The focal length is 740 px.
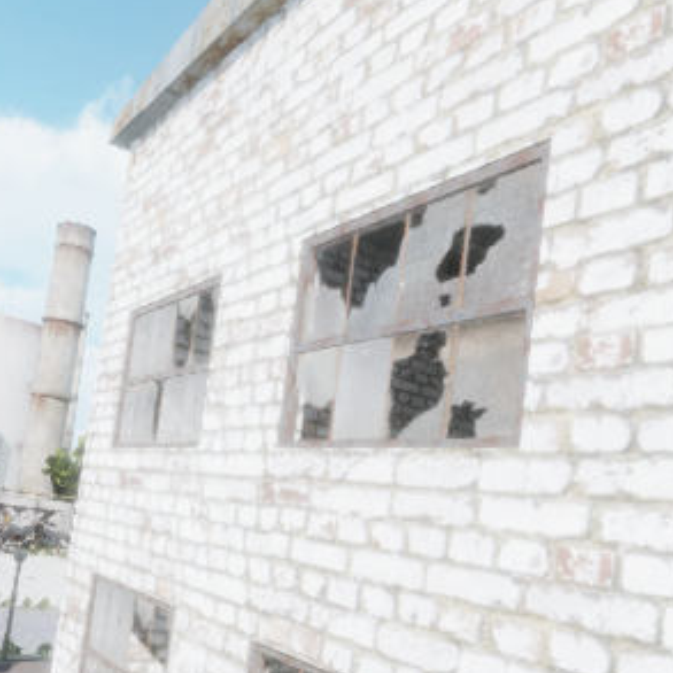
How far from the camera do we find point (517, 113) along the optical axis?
577cm

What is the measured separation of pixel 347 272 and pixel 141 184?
15.4 ft

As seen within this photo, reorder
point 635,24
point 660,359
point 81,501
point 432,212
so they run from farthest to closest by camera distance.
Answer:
point 432,212 > point 81,501 > point 635,24 > point 660,359

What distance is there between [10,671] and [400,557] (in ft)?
39.6

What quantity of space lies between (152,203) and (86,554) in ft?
17.9

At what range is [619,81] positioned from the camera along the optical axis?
5.15m

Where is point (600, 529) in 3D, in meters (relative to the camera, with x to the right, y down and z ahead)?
(1.49, 1.13, 4.33)

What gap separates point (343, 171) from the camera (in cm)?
739

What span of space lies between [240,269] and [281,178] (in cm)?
110

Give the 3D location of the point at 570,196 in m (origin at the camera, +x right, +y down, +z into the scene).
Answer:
(1.47, -0.86, 5.19)

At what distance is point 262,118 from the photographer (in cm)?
901

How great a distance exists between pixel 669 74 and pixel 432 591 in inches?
139

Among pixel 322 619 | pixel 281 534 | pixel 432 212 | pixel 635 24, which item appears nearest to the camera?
pixel 635 24

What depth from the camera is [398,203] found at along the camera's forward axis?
6654 mm

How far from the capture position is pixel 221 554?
7441 mm

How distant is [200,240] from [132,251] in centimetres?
249

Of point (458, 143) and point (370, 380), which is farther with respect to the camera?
point (370, 380)

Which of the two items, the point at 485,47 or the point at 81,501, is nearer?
the point at 485,47

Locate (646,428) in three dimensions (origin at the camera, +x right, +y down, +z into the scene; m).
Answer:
(1.69, 0.54, 4.31)

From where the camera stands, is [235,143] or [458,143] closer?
[458,143]

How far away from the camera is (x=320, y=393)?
561 inches

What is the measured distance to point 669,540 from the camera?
4.03 metres

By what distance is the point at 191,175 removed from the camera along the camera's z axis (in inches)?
408
